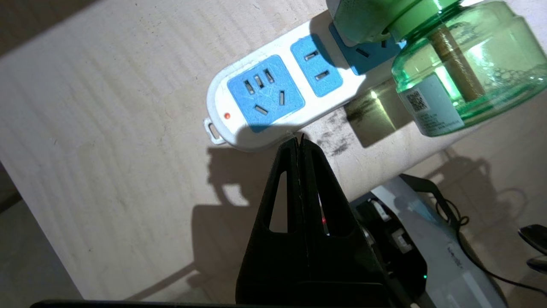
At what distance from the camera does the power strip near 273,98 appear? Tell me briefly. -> I'd estimate 16.5 cm.
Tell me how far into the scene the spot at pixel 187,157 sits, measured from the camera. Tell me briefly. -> About 20.1 cm.
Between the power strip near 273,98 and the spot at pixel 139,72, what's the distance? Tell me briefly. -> My estimate is 10.7 cm.
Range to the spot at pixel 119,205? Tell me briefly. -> 20.1 cm from the camera.
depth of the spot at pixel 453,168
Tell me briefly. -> Approximately 92.7 cm.
